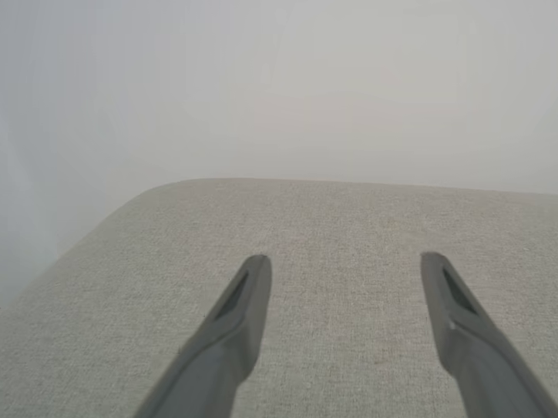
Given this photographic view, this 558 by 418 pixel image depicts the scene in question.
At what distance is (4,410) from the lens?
246 mm

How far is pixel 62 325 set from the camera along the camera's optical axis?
0.297 meters

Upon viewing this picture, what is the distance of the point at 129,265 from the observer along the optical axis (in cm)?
34.0

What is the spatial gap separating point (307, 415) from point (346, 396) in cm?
2.3

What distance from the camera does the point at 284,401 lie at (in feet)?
0.708

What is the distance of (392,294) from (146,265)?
0.662ft

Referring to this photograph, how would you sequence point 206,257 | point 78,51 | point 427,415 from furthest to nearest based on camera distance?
point 78,51, point 206,257, point 427,415

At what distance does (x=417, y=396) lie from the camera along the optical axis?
0.202m

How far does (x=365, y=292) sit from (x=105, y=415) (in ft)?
0.557

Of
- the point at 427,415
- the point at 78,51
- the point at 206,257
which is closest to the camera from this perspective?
the point at 427,415

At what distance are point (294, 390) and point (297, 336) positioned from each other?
0.035 metres

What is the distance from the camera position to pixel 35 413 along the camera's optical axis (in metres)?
0.240

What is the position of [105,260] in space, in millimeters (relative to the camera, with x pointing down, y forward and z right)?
(44, 354, -146)

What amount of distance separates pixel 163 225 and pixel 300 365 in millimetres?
209

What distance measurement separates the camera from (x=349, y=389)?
213mm

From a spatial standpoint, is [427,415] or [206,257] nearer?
[427,415]

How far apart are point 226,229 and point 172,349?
124 mm

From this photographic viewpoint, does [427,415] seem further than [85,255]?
No

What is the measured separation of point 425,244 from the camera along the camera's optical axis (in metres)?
0.295

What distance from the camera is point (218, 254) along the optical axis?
327 millimetres

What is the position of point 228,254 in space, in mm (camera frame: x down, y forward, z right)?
(37, 324, -40)

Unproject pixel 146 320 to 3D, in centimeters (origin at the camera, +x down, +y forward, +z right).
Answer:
(7.8, 28.3, -9.1)

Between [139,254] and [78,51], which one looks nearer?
[139,254]
